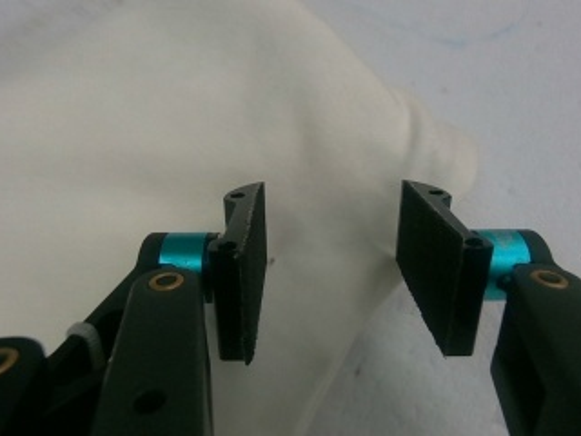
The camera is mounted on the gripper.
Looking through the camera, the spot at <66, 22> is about 0.170 m away.
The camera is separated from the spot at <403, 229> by 0.099 m.
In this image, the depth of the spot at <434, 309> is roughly 0.082 m.
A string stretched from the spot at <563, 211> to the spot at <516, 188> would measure 0.016 m.
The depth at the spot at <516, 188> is 0.132 m.
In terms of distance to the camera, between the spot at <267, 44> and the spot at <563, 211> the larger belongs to the spot at <267, 44>.
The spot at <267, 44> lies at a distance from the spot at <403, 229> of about 0.101 m.
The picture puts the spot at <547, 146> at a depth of 0.138 m.
